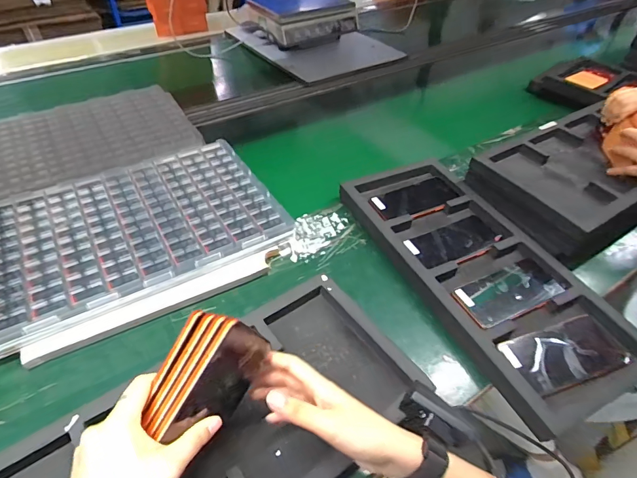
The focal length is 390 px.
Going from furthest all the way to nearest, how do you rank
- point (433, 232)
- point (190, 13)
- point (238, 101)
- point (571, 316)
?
point (190, 13) > point (238, 101) > point (433, 232) > point (571, 316)

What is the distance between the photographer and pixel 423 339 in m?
0.570

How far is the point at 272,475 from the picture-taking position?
0.422m

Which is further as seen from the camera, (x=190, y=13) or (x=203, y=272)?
(x=190, y=13)

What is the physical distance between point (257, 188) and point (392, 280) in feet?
0.939

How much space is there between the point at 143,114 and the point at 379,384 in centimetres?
75.4

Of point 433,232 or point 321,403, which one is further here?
point 433,232

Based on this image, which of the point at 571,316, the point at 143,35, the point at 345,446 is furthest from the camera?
the point at 143,35

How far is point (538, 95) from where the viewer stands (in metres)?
1.150

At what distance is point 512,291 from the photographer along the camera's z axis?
60.7cm

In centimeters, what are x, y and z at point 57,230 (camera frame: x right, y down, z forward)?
(-41.4, -1.4, 60.2)

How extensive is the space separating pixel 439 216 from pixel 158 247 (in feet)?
1.611

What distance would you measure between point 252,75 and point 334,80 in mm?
445

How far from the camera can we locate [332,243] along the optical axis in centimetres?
67.6

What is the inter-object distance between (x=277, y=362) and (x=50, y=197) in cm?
53.0

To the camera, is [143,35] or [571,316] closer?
[571,316]

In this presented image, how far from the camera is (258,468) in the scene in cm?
42.2

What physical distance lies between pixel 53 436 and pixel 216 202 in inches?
15.55

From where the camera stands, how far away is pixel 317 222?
0.708 meters

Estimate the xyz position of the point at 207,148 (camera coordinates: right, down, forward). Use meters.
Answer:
(-0.224, -0.183, 0.781)

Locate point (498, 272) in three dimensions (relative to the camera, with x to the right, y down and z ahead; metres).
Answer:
(0.284, 0.054, 0.633)

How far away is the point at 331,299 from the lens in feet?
1.848

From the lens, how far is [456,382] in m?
0.522
